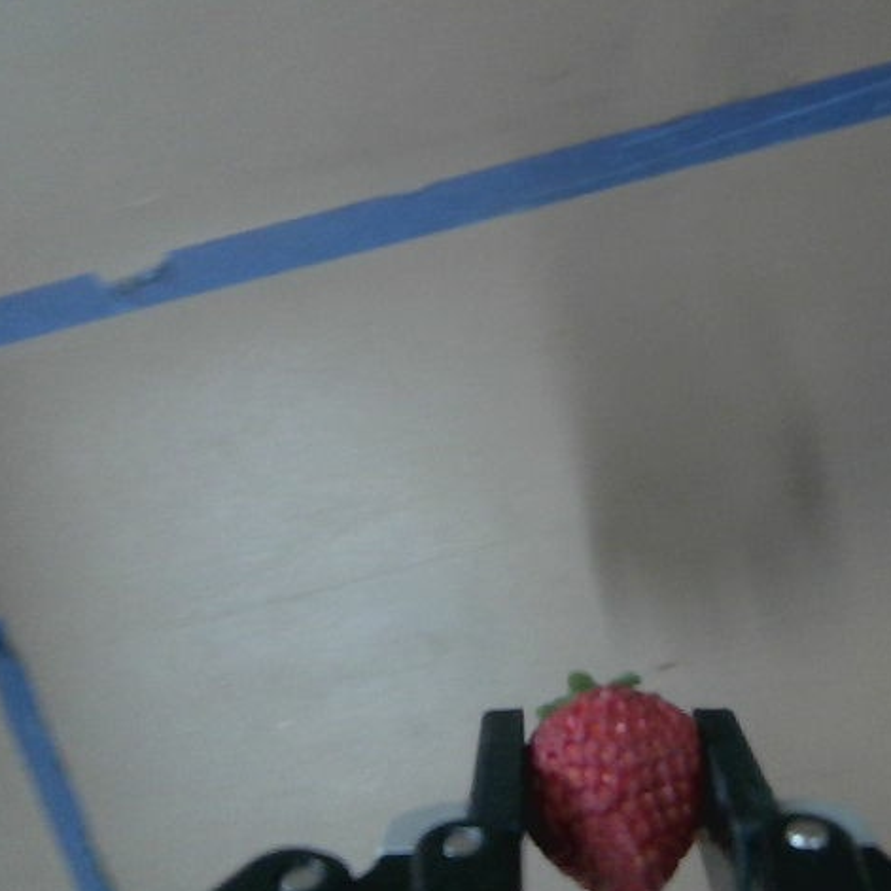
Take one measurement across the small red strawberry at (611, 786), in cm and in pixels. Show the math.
Physical size ≈ 2.6 cm
Opposite edges: (532, 786), (700, 786)
Apparent size = 700 - 532 = 168 px
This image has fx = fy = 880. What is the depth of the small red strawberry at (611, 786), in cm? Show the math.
Distance = focal length × physical size / apparent size = 880 × 2.6 / 168 = 13.6 cm
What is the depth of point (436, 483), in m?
0.193
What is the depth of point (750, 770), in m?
0.134
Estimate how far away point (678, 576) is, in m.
0.193
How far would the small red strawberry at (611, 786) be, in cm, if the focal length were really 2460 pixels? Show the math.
Distance = focal length × physical size / apparent size = 2460 × 2.6 / 168 = 38.1 cm
